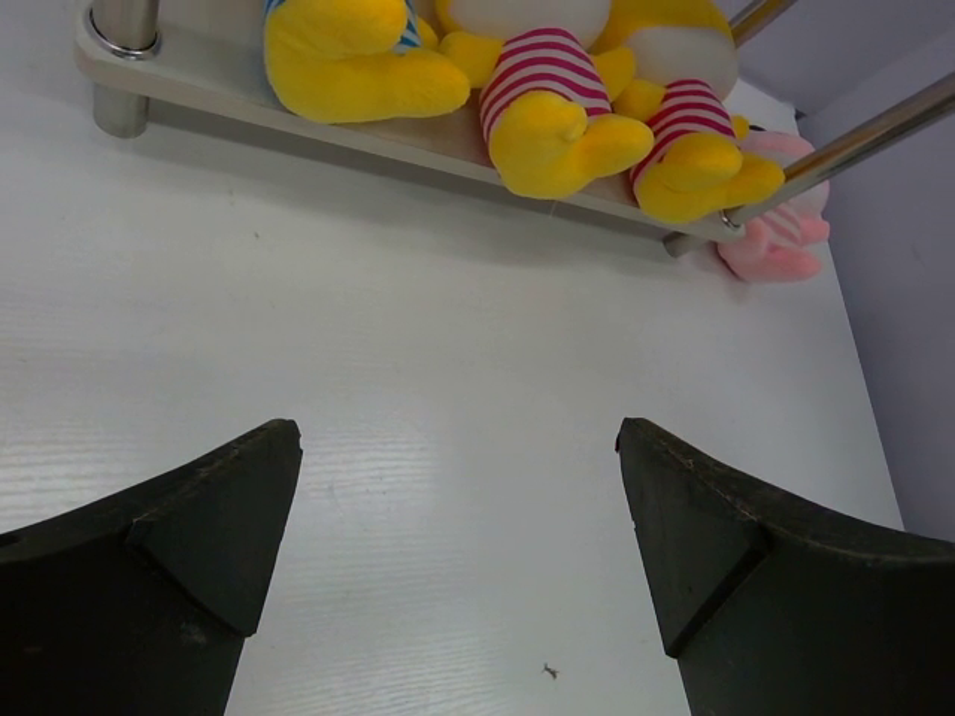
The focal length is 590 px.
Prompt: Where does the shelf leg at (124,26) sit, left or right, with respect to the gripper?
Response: Left, as far as I can tell.

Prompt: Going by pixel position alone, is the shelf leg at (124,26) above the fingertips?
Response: Yes.

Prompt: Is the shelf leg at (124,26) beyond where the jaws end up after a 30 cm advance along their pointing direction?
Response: no

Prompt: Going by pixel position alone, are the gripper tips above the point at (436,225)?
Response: No.

